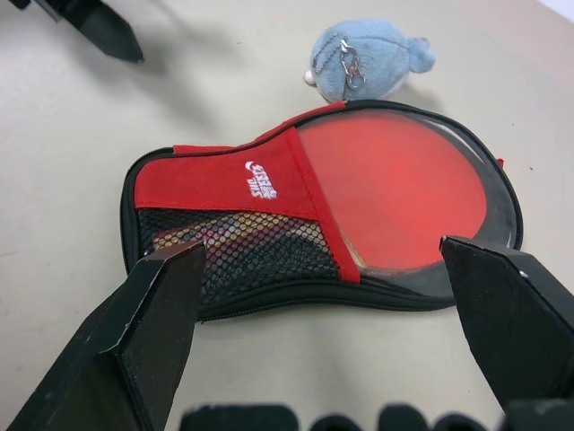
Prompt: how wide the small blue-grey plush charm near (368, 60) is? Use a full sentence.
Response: Side to side, the width of the small blue-grey plush charm near (368, 60) is about 2.3 inches.

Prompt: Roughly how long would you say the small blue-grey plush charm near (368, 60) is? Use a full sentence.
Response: At full length, the small blue-grey plush charm near (368, 60) measures close to 3.5 inches.

